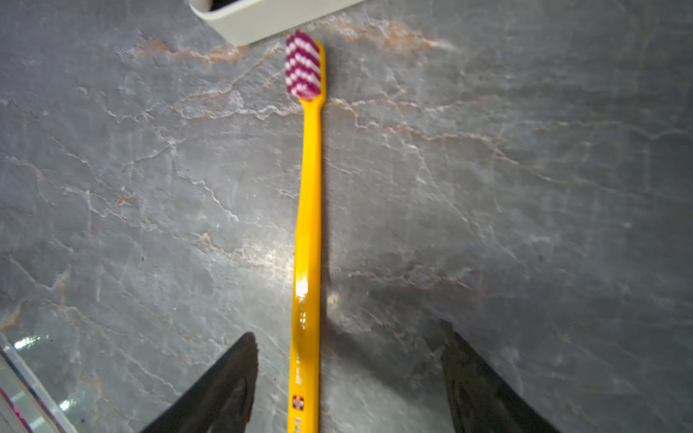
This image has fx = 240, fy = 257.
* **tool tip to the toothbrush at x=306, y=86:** 97 mm
